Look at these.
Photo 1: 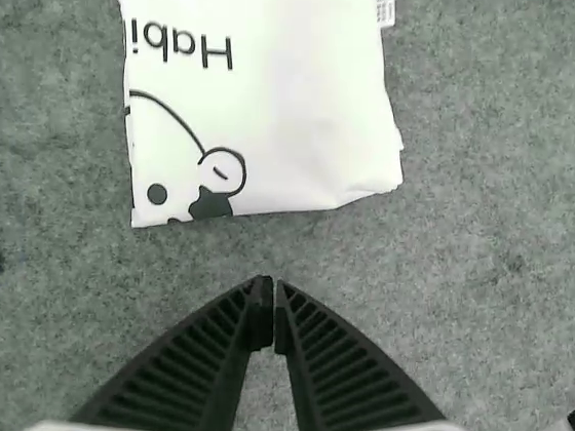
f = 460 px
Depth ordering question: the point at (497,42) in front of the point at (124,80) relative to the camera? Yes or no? no
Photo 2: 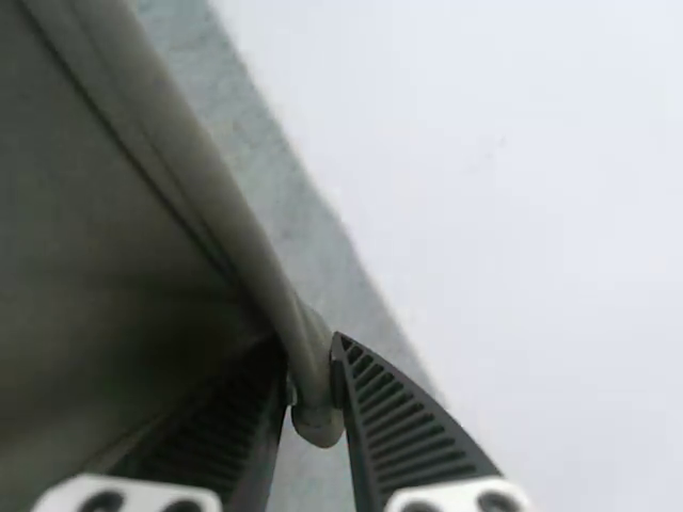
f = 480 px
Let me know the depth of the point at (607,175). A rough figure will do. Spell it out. twelve inches
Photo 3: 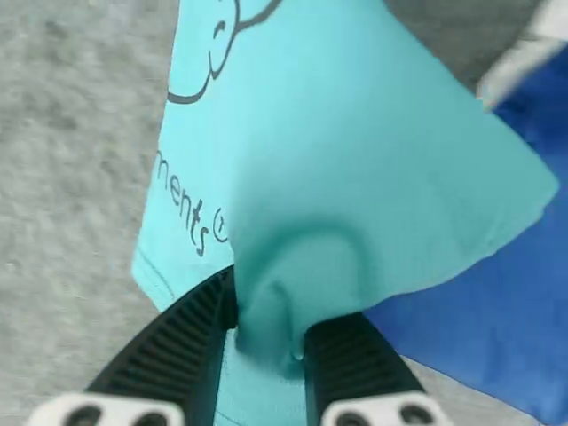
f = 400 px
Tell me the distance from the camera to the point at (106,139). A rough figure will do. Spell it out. eight inches
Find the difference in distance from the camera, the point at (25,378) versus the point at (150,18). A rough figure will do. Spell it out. three inches
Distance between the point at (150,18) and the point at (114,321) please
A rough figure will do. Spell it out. seven inches
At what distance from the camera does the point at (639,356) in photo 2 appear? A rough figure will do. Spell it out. fifteen inches
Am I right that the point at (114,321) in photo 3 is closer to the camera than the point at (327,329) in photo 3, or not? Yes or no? no
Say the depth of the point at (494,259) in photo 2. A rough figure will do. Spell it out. fifteen inches
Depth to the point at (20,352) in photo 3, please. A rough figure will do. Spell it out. ten inches
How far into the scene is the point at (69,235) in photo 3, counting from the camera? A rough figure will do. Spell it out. nine inches
